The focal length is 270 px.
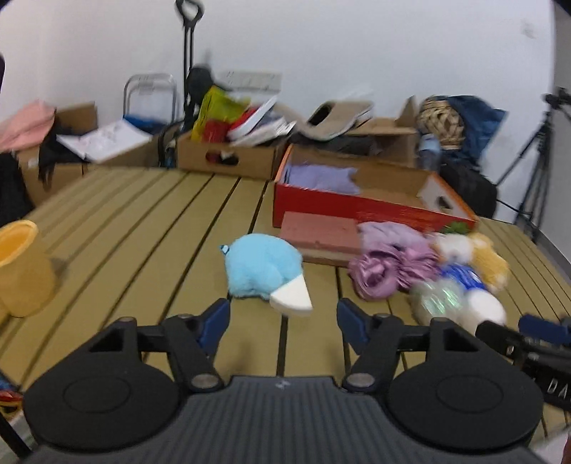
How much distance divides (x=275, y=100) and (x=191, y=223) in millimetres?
455

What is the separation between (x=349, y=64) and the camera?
34.73 inches

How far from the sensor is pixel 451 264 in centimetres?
31.5

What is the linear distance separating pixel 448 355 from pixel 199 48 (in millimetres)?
1251

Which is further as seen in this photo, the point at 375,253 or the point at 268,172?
the point at 268,172

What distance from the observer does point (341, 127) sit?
63.5cm

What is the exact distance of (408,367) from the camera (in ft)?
0.700

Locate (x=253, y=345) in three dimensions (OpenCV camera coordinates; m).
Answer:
(-0.028, 0.097, 0.227)

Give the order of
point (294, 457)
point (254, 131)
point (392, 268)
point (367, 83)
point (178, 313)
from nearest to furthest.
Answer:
point (294, 457)
point (178, 313)
point (392, 268)
point (254, 131)
point (367, 83)

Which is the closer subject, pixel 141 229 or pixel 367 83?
pixel 141 229

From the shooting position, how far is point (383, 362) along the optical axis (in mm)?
68

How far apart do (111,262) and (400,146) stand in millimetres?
735

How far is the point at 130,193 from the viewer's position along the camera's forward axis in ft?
1.494

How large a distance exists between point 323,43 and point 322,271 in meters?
0.975

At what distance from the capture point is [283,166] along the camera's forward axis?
418 mm

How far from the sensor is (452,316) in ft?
0.769

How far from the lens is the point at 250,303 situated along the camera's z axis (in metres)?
0.269

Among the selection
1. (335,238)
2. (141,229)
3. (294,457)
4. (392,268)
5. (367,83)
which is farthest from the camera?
(367,83)

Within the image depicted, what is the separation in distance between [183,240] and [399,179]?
46.3 cm

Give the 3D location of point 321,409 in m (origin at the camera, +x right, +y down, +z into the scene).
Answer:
(0.008, 0.037, 0.049)

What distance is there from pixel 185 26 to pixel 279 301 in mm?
916

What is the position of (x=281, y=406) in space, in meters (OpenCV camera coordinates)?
(-0.001, 0.037, 0.051)

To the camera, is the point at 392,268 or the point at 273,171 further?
the point at 273,171
